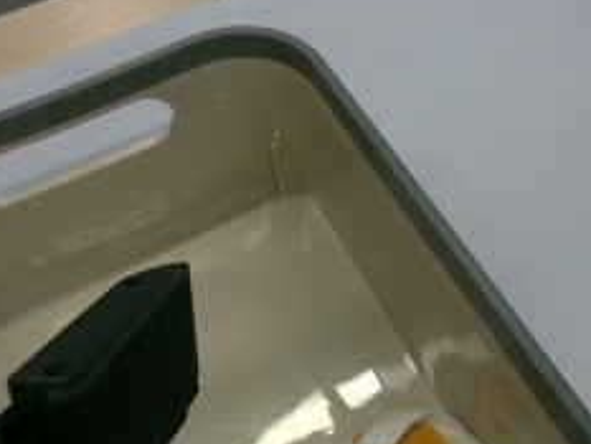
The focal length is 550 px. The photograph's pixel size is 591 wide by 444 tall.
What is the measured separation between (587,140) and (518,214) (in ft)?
0.204

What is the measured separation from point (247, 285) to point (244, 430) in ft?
0.210

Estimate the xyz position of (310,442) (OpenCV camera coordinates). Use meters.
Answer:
(0.006, 0.086, 0.211)

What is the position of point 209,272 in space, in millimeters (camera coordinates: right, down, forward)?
(-39, 24, 259)

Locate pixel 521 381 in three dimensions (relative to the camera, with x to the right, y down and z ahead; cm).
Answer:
(6.1, 4.3, 14.1)

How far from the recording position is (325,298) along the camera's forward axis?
243 mm

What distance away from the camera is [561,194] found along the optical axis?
25.7 cm

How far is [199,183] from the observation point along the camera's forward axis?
0.258 m

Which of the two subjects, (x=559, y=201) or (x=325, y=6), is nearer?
(x=559, y=201)

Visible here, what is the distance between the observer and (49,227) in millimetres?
242

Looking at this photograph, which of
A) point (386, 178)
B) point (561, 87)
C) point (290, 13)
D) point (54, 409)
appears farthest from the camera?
point (290, 13)

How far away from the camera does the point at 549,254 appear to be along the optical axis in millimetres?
240

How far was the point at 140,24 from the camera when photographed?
1.328 ft

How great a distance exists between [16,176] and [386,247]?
21.0 centimetres

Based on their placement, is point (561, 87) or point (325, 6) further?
point (325, 6)

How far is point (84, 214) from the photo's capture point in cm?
24.6

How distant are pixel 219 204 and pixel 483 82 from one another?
0.162 meters

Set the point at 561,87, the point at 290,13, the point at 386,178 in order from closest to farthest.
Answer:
the point at 386,178 < the point at 561,87 < the point at 290,13

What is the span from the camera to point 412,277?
193 millimetres

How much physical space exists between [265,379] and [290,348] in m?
0.016

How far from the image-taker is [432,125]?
0.291 meters

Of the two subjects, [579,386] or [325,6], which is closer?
[579,386]
